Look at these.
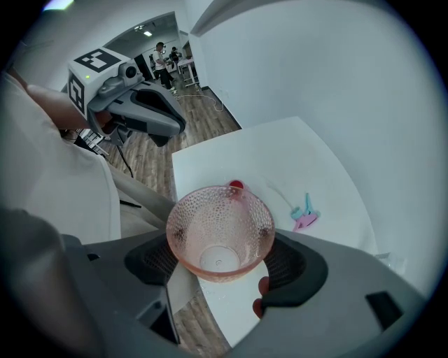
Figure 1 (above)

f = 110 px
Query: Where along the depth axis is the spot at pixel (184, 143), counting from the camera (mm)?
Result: 1556
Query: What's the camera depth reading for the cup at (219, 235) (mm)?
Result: 95
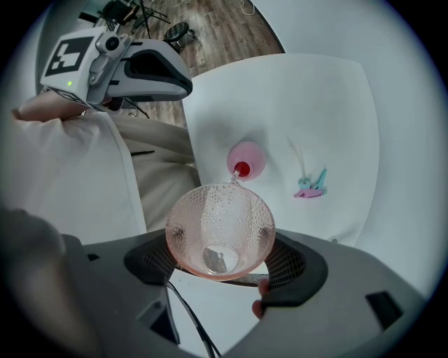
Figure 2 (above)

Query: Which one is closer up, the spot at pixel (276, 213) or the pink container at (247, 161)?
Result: pink container at (247, 161)
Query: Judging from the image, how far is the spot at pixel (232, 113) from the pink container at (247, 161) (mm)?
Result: 191
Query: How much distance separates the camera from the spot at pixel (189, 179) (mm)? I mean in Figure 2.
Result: 341
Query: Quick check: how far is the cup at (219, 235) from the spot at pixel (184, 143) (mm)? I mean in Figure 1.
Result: 1685
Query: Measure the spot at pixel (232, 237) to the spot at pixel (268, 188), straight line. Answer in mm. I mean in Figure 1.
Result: 233
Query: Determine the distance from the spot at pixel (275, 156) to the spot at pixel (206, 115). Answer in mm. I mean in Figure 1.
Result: 1904
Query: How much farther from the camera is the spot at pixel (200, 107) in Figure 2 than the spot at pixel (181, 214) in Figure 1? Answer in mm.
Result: 189
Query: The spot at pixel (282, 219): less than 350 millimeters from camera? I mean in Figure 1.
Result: Yes.
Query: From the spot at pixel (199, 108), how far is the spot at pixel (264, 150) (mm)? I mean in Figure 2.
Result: 215
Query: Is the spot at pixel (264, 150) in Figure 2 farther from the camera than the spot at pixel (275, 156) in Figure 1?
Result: No.
